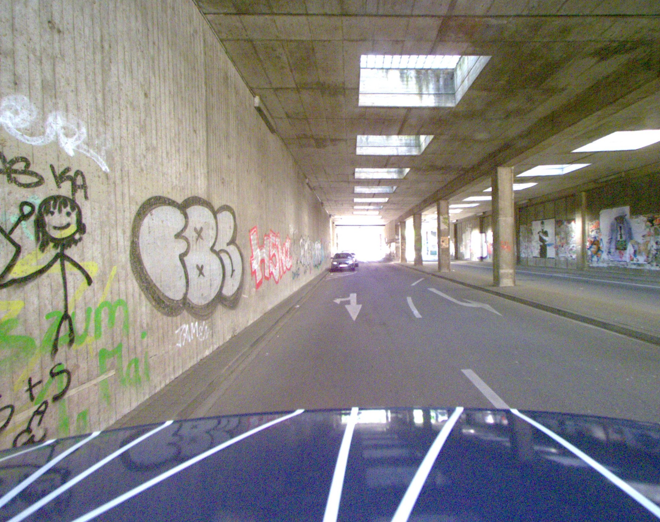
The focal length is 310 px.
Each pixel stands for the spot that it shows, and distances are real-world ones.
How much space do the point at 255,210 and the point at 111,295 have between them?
14.2 ft

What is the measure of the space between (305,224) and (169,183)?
1040 cm

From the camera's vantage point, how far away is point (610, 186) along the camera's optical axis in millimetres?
14437

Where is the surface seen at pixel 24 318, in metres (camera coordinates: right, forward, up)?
(-1.98, 2.20, -0.37)

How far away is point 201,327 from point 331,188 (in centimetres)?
1320

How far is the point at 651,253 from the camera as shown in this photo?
496 inches

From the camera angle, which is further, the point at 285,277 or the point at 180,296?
the point at 285,277

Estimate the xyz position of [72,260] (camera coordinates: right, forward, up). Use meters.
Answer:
(-1.96, 2.54, 0.01)

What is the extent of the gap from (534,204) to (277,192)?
20.2 metres

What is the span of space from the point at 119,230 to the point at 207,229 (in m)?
1.73

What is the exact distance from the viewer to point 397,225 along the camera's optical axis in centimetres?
3465

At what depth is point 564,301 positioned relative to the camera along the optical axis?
25.3ft

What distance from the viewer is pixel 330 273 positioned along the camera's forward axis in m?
22.3

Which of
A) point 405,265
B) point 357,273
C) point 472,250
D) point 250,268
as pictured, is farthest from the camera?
point 472,250

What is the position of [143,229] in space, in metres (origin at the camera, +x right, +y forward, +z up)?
(-1.89, 3.32, 0.32)

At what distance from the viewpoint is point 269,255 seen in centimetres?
811

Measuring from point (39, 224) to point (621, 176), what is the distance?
20.1 m

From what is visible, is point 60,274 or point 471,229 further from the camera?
point 471,229

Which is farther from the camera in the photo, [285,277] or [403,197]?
[403,197]

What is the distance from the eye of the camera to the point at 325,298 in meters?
11.0

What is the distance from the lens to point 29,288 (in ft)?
7.30

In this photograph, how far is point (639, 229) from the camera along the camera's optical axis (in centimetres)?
1317

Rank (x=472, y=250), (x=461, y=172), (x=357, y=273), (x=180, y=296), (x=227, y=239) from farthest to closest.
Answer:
(x=472, y=250) → (x=357, y=273) → (x=461, y=172) → (x=227, y=239) → (x=180, y=296)
